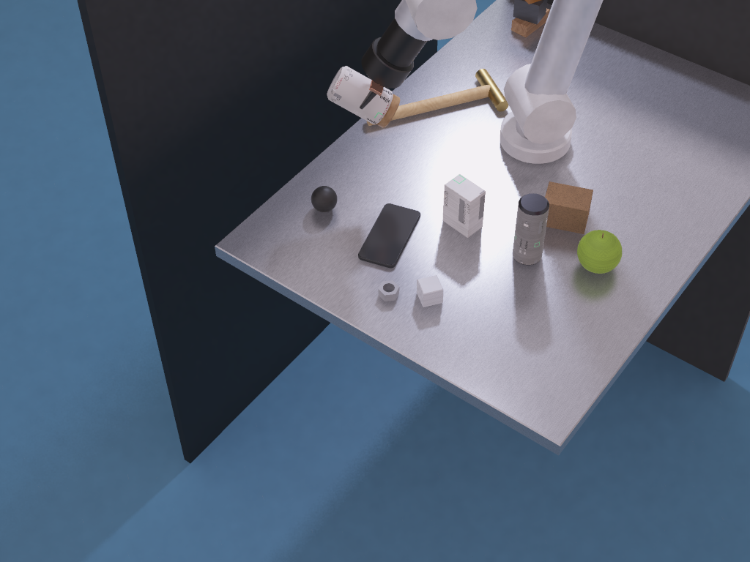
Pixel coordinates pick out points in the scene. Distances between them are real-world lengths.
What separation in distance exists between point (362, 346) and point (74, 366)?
756 mm

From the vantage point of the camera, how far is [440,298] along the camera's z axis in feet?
6.665

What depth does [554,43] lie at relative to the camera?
2112 mm

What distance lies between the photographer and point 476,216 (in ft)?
6.961

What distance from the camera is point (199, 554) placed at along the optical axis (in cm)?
272.1

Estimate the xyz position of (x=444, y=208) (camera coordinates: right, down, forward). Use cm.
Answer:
(12.6, -13.1, 214.9)

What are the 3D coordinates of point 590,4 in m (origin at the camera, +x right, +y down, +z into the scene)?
(0.374, -0.481, 2.047)

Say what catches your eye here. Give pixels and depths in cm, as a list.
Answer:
- jar [355,93]: 208.7 cm
- ball [324,199]: 215.6 cm

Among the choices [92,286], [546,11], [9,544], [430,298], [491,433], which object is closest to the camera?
[430,298]

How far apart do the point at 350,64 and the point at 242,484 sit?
3.383 feet

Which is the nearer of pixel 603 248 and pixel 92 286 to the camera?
pixel 603 248

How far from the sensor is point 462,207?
6.897ft

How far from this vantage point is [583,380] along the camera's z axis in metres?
1.930

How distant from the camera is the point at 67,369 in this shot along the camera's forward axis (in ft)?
10.098

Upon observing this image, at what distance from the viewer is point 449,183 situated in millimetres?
2107

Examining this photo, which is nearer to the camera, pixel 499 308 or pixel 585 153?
pixel 499 308

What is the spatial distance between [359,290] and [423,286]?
0.119 meters

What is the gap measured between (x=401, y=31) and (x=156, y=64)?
0.448m
